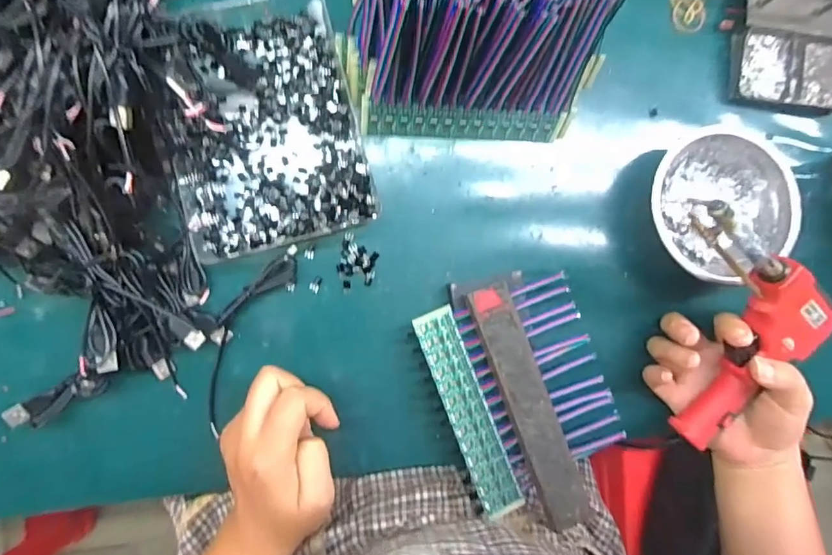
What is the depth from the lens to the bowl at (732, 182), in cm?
40.3
